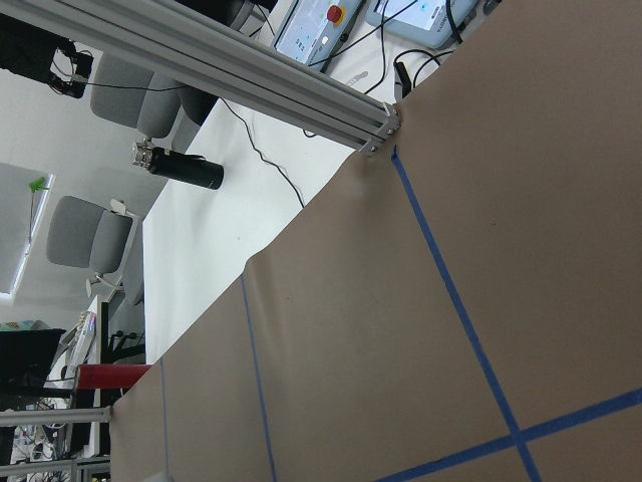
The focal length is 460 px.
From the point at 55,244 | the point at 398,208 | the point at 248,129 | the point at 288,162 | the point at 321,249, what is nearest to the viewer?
the point at 398,208

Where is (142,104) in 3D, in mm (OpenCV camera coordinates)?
(-977, -733, 2527)

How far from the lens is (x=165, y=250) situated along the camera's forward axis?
1.52m

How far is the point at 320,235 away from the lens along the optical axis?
687 millimetres

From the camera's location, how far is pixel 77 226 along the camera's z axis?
9.200 ft

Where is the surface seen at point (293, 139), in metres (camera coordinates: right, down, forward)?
(-0.062, -0.217, 1.002)

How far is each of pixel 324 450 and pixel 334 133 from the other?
40.8cm

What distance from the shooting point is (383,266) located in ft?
1.88

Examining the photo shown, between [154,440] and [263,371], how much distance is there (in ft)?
1.59

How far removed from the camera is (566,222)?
1.340 ft

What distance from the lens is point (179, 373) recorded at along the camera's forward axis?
3.325ft

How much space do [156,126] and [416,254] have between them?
2.37 meters

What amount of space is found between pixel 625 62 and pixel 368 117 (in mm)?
265

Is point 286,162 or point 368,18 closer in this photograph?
point 368,18

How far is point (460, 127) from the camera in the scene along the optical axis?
51.5 centimetres

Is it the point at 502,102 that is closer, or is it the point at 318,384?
the point at 502,102

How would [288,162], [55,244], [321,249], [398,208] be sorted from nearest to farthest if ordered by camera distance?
[398,208] → [321,249] → [288,162] → [55,244]

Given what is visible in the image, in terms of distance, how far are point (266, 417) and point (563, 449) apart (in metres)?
0.46

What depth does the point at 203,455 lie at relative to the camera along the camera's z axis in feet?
2.84

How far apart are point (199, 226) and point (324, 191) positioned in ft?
2.37

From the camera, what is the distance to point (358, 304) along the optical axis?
599 millimetres

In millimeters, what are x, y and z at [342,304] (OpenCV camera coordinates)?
(27, 88, 624)

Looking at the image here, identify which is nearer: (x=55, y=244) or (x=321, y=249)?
(x=321, y=249)
